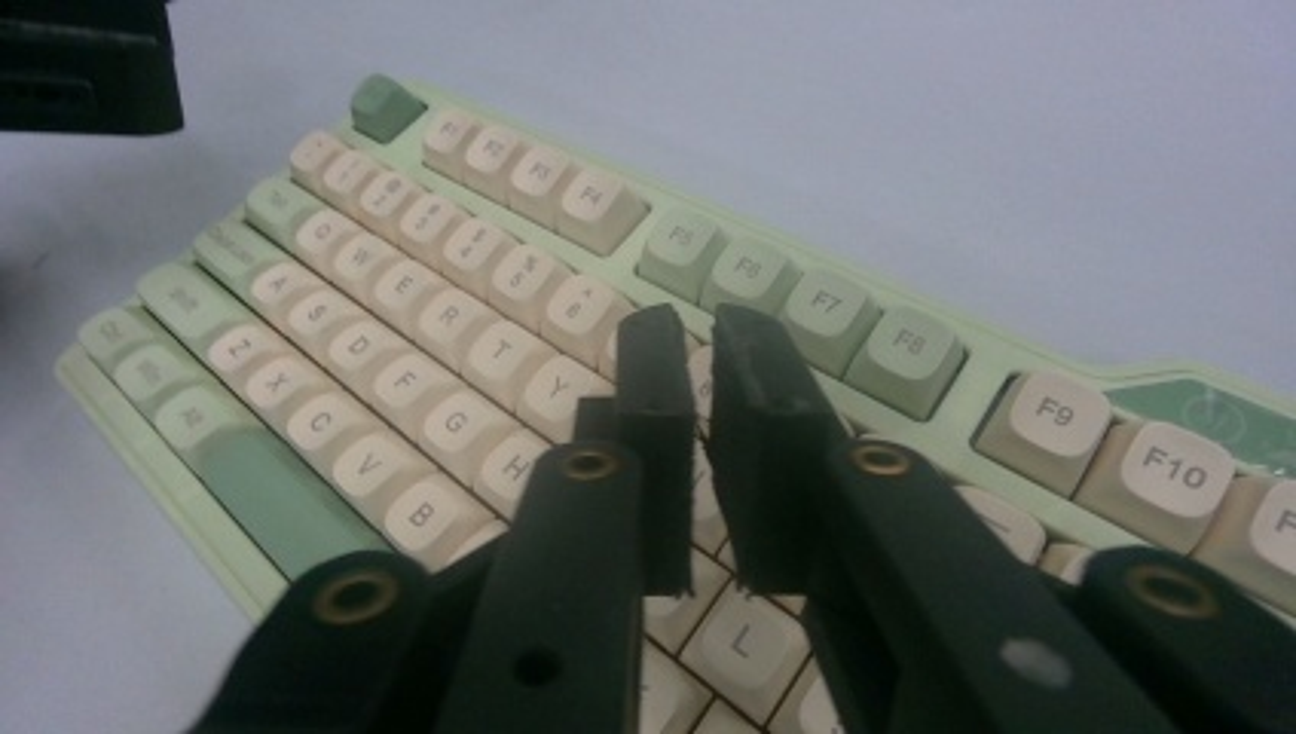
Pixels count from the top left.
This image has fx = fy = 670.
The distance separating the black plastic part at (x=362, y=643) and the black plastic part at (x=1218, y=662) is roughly 2.9 inches.
